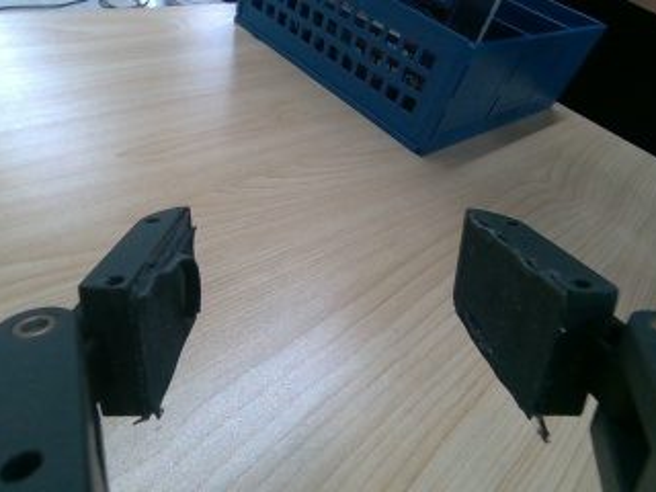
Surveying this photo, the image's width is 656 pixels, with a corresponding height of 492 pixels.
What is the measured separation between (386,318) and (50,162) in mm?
205

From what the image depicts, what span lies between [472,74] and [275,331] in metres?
0.235

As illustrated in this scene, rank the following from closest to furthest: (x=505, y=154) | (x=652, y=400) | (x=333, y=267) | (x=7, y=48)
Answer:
(x=652, y=400) < (x=333, y=267) < (x=7, y=48) < (x=505, y=154)

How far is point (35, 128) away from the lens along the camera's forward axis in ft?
0.846

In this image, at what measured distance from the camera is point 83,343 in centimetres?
6.8

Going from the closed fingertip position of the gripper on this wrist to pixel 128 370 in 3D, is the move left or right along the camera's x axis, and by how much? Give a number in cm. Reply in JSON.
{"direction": "left", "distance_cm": 3.2}

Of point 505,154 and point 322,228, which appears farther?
point 505,154

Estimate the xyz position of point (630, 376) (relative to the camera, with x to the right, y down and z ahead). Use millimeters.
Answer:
(43, 19, 66)

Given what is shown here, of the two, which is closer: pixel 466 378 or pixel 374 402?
pixel 374 402

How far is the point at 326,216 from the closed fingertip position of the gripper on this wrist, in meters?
0.167

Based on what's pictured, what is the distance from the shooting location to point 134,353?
73mm

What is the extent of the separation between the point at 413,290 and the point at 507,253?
0.163 metres

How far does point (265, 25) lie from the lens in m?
0.426

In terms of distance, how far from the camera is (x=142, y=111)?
0.299m

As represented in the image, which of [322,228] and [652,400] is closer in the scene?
[652,400]

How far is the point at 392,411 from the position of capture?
0.194m

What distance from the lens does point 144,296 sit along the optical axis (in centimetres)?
7.3

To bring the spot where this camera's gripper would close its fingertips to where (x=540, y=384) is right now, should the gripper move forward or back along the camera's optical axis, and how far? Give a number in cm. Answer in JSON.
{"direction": "back", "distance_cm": 2.8}

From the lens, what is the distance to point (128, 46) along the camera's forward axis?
1.178 feet

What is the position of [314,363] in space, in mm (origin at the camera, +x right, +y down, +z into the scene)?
(-6, 53, 200)

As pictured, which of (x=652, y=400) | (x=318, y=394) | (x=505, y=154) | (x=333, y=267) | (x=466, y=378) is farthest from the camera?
(x=505, y=154)

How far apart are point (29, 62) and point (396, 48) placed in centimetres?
26.8

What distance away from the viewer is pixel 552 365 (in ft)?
0.253

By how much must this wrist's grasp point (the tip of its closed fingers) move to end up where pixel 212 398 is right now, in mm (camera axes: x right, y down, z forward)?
(-44, 66, 68)

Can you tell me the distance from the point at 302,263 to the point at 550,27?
15.42 inches

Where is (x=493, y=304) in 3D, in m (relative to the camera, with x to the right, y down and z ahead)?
(0.034, 0.012, 0.094)

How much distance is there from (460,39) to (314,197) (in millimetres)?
146
